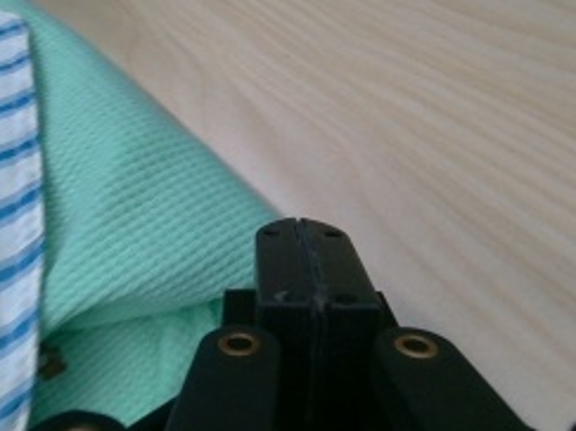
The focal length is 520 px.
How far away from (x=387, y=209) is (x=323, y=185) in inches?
0.82

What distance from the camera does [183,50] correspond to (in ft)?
0.631

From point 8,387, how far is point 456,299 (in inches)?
4.53

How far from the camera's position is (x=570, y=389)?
0.436 feet

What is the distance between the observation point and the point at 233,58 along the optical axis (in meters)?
0.190

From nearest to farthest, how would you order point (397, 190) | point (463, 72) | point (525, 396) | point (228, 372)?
1. point (228, 372)
2. point (525, 396)
3. point (397, 190)
4. point (463, 72)

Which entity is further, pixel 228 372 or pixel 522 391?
pixel 522 391

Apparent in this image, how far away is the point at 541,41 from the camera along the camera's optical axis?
0.636ft

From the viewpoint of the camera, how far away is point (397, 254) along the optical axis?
151 mm

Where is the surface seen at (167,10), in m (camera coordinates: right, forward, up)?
(-0.049, 0.203, 0.082)

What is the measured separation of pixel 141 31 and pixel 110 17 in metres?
0.016

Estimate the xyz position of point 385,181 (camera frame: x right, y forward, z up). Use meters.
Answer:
(0.030, 0.164, 0.011)

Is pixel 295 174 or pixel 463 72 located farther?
pixel 463 72

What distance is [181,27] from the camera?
19.9 cm

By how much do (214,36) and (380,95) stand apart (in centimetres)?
6.7

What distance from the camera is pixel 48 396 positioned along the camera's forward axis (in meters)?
0.124

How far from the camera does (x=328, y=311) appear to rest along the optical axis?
0.238 ft
